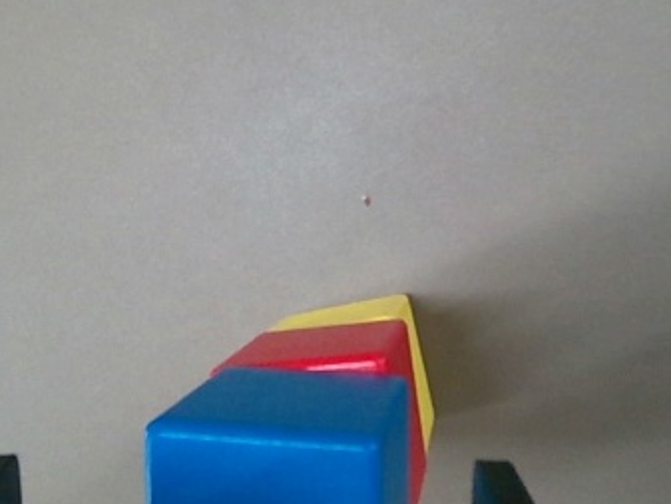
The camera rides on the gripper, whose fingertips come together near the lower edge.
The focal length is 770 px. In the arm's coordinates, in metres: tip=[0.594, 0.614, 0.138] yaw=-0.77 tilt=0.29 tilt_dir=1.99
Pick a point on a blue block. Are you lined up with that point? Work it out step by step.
Blue block: pixel (275, 467)
Going straight down, the gripper lands at: (254, 480)
Offset right in the picture: about 0.008 m
Offset up in the picture: about 0.006 m
Picture right, in the arm's axes = (cos(yaw), sin(yaw)) = (cos(-0.77), sin(-0.77)) = (0.718, -0.696)
Picture up, in the arm's axes = (-sin(yaw), cos(yaw)) = (0.696, 0.718)
Move = offset right * picture right + offset up * picture up = 0.008 * (0.718, -0.696) + 0.006 * (0.696, 0.718) = (0.010, -0.001) m
New position = tip + move = (0.594, 0.614) + (0.010, -0.001) = (0.604, 0.613) m
Distance to move = sqrt(0.010^2 + (-0.001)^2) = 0.010 m
Lined up (within 0.02 m)? 0.010 < 0.02, so yes
